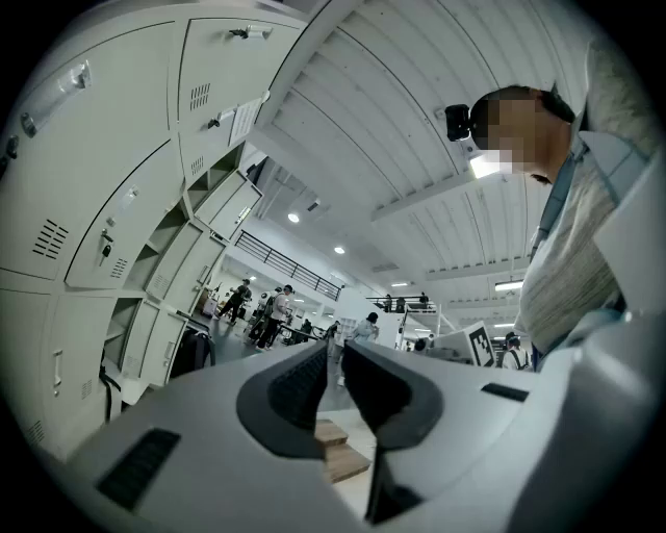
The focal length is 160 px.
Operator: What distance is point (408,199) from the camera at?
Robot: That's 1.66 m.
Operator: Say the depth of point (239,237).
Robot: Looks like 4.21 m.
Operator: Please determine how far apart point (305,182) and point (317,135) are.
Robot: Around 0.54 m.
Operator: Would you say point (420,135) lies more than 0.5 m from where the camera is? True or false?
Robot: True.
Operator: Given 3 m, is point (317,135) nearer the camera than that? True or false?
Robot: True.
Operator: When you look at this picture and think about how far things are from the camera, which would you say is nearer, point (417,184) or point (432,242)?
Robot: That would be point (417,184).
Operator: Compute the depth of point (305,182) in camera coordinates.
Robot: Approximately 1.72 m.
